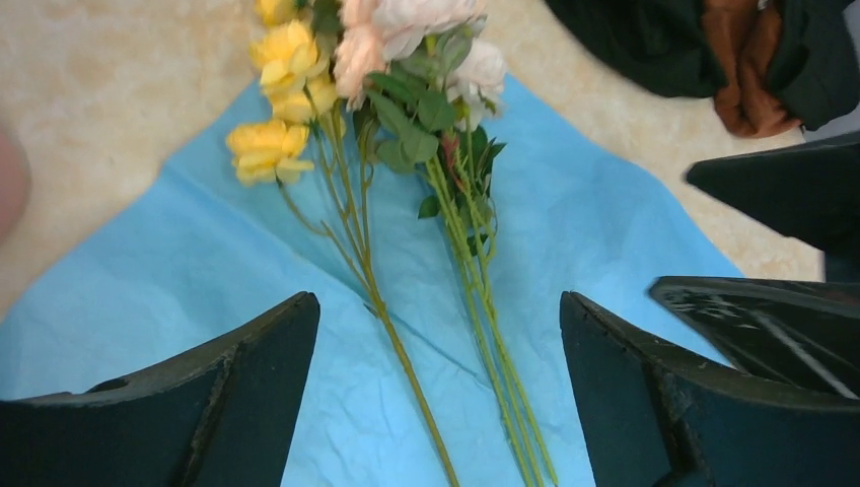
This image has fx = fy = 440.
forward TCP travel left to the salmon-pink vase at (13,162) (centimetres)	14.7
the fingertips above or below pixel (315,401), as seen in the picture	above
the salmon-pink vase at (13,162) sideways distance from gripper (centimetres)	28.5 left
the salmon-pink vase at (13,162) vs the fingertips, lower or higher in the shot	higher
